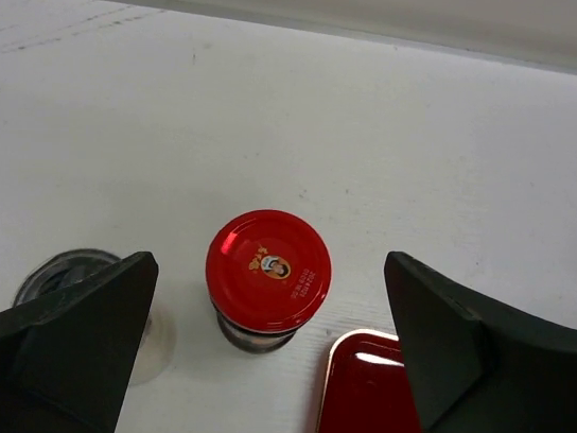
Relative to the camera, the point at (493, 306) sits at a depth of 9.3cm.
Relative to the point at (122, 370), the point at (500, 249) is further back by 26.6cm.
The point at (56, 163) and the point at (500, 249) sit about 41.6cm from each other.
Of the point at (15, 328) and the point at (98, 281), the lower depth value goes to the point at (15, 328).
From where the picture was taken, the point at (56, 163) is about 37.0cm away.
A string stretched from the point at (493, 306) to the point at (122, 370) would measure 10.2cm.
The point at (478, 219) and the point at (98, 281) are 37.1cm apart.
